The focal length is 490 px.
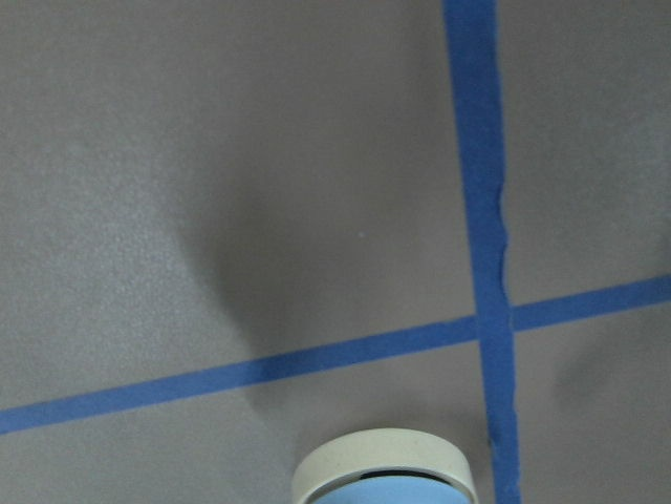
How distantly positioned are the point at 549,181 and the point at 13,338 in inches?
5.95

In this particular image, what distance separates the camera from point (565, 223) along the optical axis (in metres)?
0.125

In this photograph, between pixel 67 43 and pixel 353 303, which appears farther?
pixel 353 303

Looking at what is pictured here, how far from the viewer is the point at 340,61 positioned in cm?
10.0

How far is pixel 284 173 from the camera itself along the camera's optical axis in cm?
11.4

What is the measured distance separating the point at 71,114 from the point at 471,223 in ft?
0.314

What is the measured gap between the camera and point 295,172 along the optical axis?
0.114 m

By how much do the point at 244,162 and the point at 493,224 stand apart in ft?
0.209

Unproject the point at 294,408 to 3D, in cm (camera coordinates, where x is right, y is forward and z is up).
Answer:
(-1.4, 16.0, -5.1)

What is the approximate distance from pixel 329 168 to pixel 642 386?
133mm

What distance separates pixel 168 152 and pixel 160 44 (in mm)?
23

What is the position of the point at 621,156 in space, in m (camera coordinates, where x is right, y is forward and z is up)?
(0.068, 0.115, 0.023)

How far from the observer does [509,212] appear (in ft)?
0.402

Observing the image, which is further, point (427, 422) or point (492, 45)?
point (427, 422)

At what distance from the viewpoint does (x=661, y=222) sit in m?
0.126

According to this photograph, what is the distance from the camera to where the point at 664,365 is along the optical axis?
0.158m

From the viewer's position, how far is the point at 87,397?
15.3 cm

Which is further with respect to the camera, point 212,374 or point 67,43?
point 212,374

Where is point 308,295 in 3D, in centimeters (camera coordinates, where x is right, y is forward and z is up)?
(-0.7, 13.4, -1.1)

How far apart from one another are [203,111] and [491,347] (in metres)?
0.106

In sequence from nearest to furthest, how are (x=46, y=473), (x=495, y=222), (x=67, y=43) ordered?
(x=67, y=43), (x=495, y=222), (x=46, y=473)

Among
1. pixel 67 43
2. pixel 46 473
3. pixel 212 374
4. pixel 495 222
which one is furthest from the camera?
pixel 46 473

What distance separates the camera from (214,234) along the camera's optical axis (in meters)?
0.122
